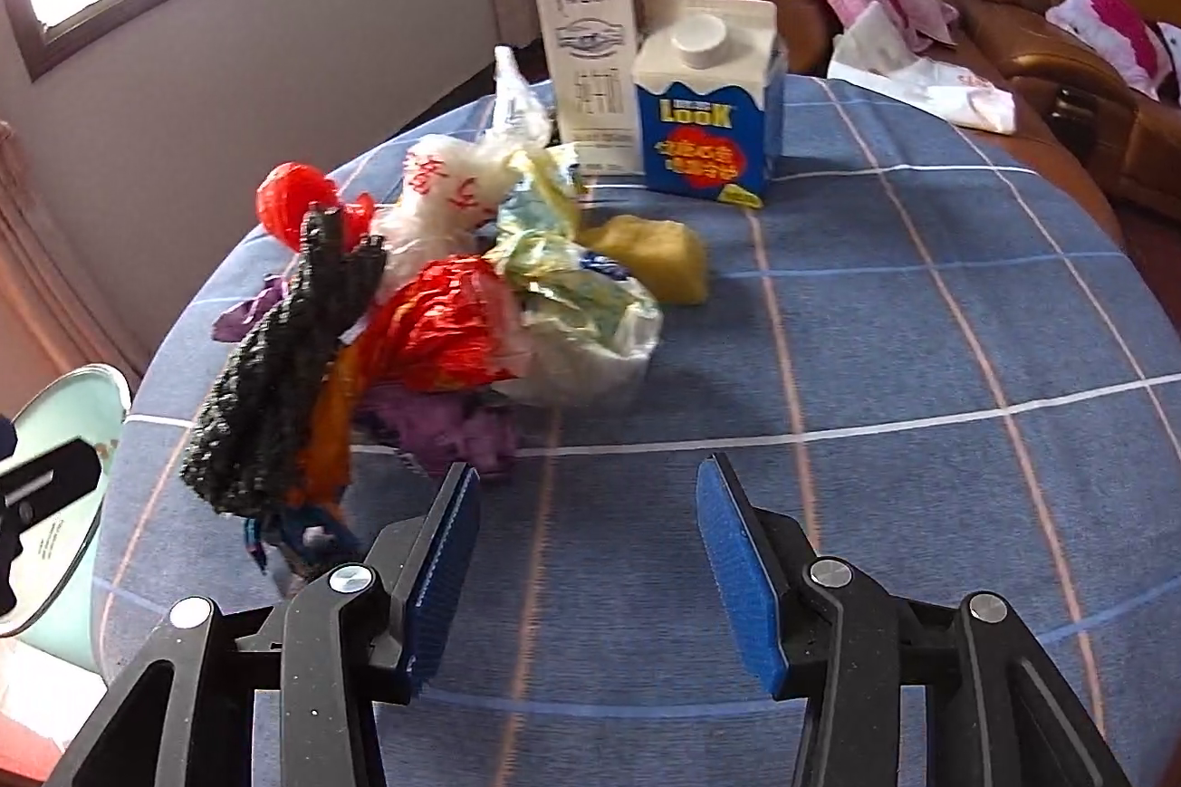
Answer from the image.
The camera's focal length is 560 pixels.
Input: how far and which way, in camera directions (left/right, up/down, forward/back), is the red plastic bag at pixel <450, 331> from the blue checked cloth at pixel <928, 364>?
A. left: 18.2cm / up: 1.4cm / back: 3.2cm B. right: 18.2cm / up: 1.4cm / back: 3.2cm
Output: A. left: 18.2cm / up: 1.4cm / back: 3.2cm
Input: Is the measured width of the red plastic bag at pixel <450, 331> above 3cm?
A. Yes B. No
Output: A. Yes
